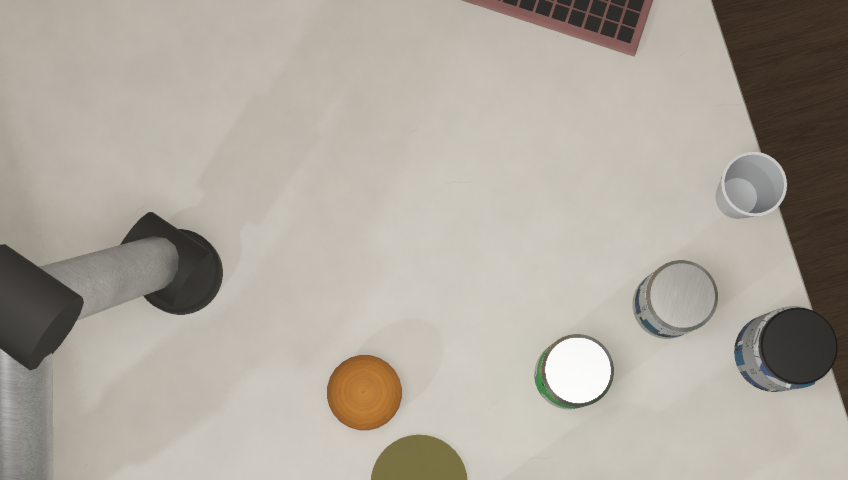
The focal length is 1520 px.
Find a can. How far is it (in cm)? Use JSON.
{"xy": [675, 299], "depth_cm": 155.4}
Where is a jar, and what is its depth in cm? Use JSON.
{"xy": [785, 349], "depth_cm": 153.4}
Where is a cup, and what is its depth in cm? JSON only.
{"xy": [751, 186], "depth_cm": 167.7}
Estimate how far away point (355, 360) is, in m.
1.599
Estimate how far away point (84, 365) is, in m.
1.655
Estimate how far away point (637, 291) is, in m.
1.634
